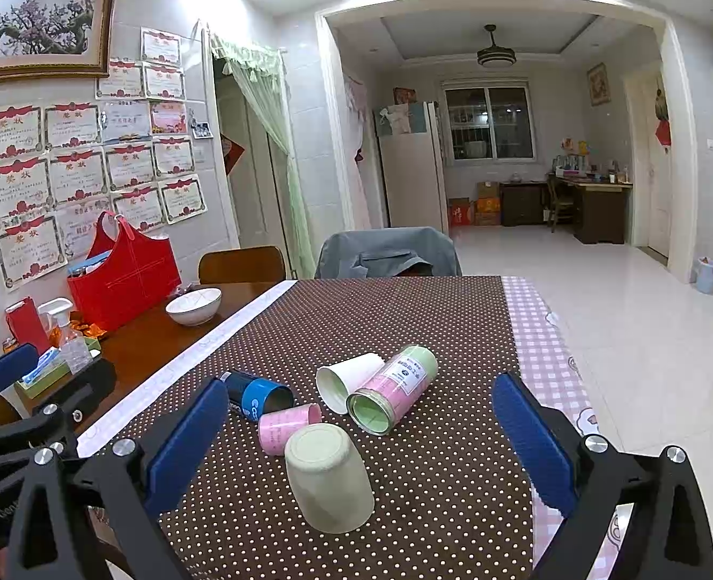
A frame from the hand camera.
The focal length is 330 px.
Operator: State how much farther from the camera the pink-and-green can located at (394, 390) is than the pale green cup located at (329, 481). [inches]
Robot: Around 5.6 inches, I think.
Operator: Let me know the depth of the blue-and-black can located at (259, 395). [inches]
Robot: 15.9 inches or so.
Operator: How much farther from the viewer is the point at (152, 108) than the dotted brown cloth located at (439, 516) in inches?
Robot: 33.9 inches more distance.
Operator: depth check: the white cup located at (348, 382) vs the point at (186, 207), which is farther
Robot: The more distant is the point at (186, 207).
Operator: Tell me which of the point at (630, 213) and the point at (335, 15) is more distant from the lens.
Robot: the point at (630, 213)
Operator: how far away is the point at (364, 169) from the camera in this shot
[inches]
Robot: Approximately 118.8 inches.
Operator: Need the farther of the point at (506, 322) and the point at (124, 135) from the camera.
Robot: the point at (124, 135)
